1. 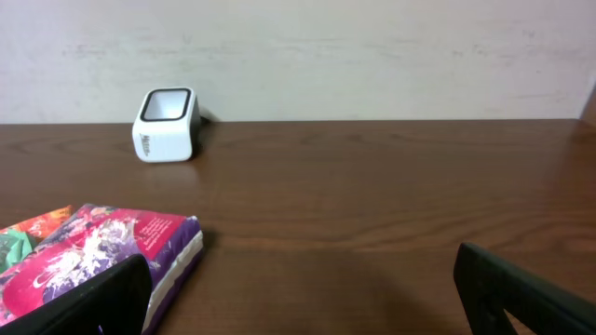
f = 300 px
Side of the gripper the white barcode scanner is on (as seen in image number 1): left
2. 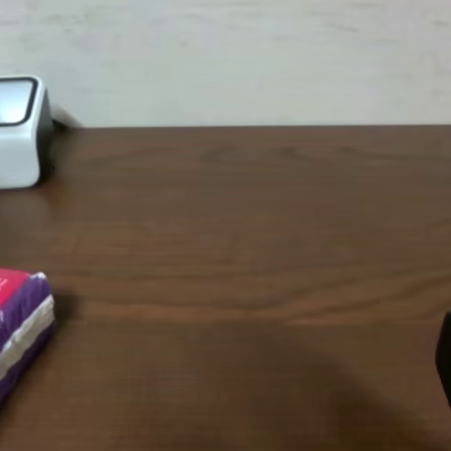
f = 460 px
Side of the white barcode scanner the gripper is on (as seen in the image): right
